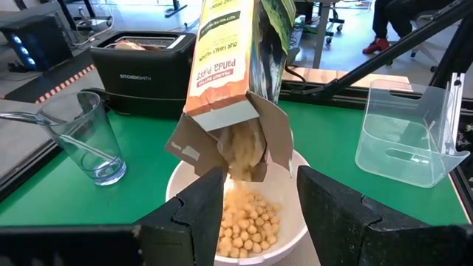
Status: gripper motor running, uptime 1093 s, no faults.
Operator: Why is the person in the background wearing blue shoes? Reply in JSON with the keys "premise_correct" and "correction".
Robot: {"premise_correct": false, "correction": "The visible shoe is red, not blue."}
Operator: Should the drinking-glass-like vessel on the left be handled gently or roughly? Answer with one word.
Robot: Gently
Operator: Would you say the point located at [44, 119] is left or right of the gripper?
Robot: left
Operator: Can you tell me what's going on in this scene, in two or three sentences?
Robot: An open carton is tipped over a white bowl, and a dry, tan-coloured food is pouring out onto round, pale pieces already inside. The bowl sits on a green work surface, with a clear glass to the left and a clear plastic container to the right. A black appliance stands behind, and part of a seated person is visible in the background.
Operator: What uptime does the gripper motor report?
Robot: 1093 s
Operator: how far do I still have to push forward to be even with the point located at [44, 119]
Measure in inches. Just the number.
Robot: 8.1
